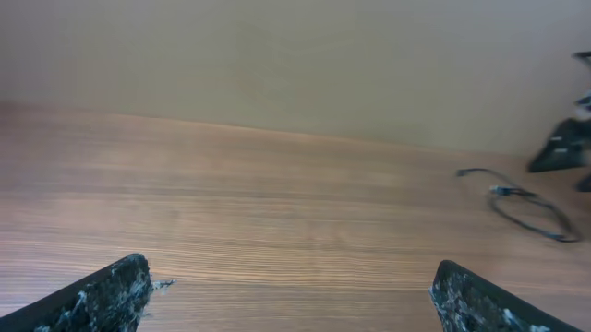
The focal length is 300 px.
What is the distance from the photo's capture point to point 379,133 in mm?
650

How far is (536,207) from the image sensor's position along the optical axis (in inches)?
19.88

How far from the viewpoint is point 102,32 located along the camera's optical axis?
1.674ft

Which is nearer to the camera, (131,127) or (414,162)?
(131,127)

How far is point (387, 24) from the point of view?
53.6 cm

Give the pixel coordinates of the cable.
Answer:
[522, 203]

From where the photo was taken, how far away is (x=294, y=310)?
274mm

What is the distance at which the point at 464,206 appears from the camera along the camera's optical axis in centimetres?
47.4

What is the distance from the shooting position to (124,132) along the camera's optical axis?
520 millimetres

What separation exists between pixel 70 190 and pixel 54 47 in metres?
0.312

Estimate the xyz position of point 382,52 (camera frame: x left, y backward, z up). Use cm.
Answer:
(-16.2, -56.1, 21.6)

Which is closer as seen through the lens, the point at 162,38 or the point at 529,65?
the point at 162,38

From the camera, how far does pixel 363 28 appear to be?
21.12 inches

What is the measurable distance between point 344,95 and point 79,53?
19.26 inches

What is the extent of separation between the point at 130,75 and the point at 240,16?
23.1cm

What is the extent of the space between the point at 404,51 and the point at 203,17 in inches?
14.47

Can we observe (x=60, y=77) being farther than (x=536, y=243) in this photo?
Yes

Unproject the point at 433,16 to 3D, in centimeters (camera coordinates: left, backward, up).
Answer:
(-24.6, -53.4, 27.1)
